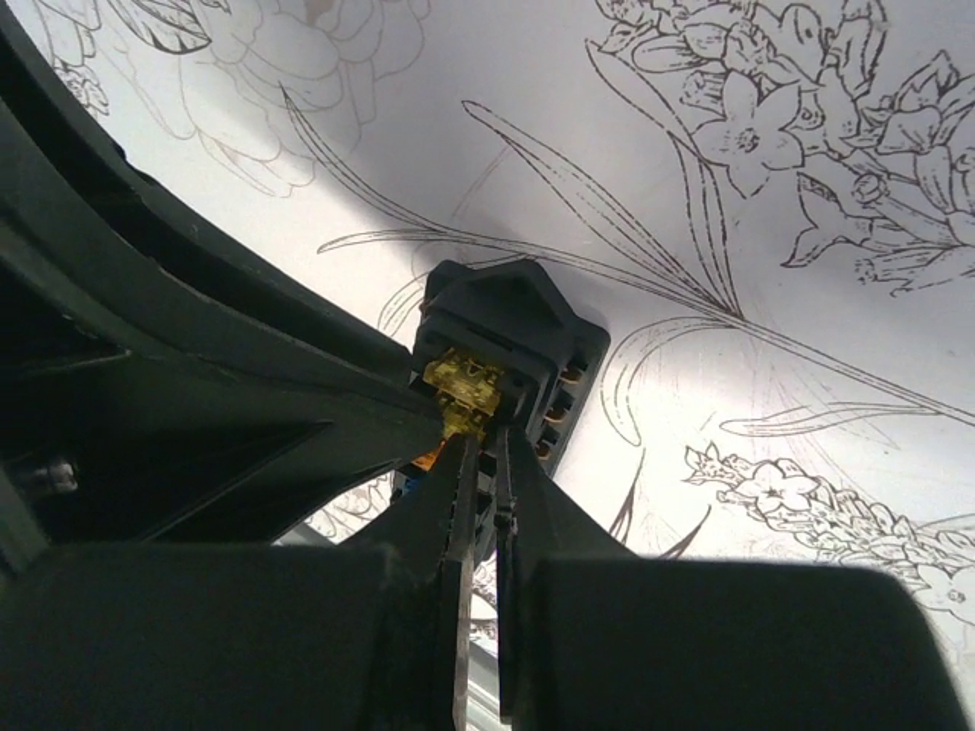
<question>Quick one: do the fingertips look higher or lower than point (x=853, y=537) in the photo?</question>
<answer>Higher</answer>
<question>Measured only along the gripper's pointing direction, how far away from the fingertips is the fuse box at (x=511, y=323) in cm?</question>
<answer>2.5 cm</answer>
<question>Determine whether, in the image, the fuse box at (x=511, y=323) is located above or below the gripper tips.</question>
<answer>Above</answer>
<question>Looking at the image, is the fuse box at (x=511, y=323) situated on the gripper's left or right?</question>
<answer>Right</answer>
